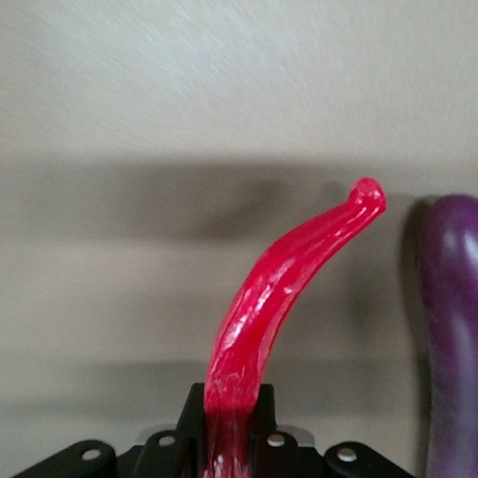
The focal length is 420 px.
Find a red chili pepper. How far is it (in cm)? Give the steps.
Position in the image: (291, 262)
Endpoints: (204, 475), (329, 210)
Apparent size = √((329 − 204)² + (475 − 210)²) = 293 px
True size ≈ 9.7 cm
Distance = focal length × true size ÷ apparent size = 420 × 9.7 ÷ 293 = 13.9 cm
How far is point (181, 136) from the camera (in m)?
0.14
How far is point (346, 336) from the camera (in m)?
0.17
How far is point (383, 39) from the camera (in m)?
0.14
